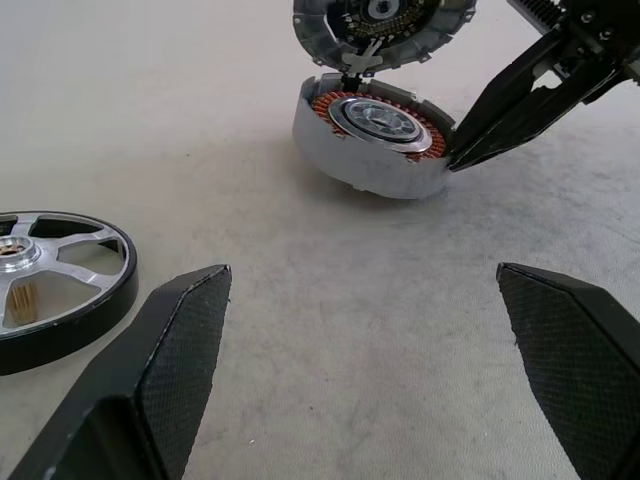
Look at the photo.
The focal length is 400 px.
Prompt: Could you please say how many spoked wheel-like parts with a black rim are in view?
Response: There is one spoked wheel-like part with a black rim.

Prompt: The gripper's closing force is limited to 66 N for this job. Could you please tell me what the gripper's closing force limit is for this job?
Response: 66 N

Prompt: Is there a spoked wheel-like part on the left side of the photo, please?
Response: Yes, there is

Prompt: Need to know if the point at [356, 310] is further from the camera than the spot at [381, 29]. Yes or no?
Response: No.

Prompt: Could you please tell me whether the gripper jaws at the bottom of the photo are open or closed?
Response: Open, spread apart

